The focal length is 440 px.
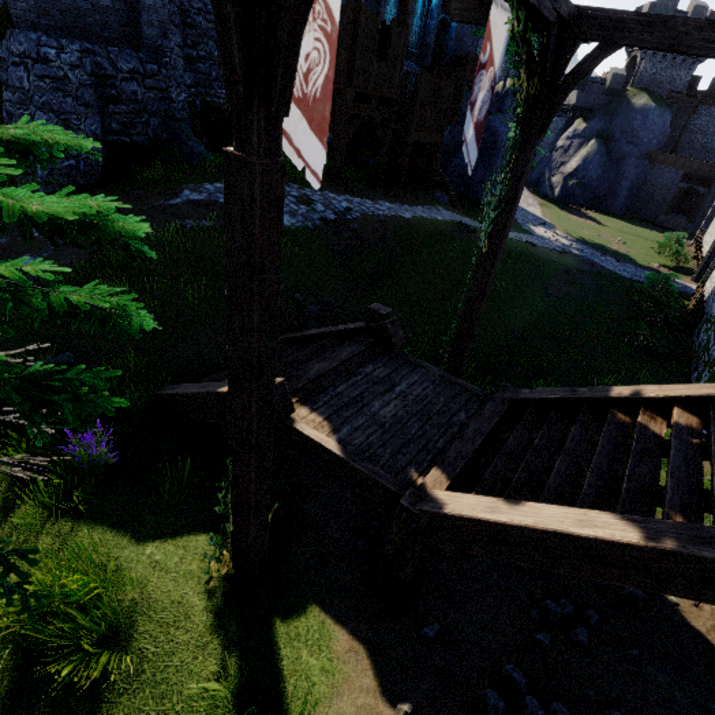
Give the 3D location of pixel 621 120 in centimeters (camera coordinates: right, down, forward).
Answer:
(2589, -2301, 4222)

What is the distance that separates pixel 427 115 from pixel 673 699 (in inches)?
823

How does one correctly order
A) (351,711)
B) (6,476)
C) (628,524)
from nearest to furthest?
(628,524) → (351,711) → (6,476)

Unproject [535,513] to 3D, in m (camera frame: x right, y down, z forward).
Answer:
(1.78, 1.56, 4.16)

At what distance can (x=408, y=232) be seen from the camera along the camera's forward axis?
1558 cm

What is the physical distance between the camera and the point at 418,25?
27.9 meters

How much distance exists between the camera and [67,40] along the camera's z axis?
13.7m

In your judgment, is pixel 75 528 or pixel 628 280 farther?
pixel 628 280

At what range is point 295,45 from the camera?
2.55 meters

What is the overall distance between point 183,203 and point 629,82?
53.3m

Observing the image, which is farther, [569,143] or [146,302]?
[569,143]

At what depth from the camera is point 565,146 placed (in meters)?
44.9

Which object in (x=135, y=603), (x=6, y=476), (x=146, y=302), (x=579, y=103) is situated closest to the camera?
(x=135, y=603)

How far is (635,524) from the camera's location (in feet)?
11.9

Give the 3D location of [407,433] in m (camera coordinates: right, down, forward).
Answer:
(0.74, 1.11, 6.23)

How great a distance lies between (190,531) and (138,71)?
15.7 meters

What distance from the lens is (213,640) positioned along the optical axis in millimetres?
4549

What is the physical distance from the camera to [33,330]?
8.53 meters

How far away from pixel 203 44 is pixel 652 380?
65.9 feet

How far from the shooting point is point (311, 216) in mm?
13656

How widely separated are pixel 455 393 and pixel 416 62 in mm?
29534

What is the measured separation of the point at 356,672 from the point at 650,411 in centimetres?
496

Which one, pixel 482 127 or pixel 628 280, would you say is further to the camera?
pixel 628 280
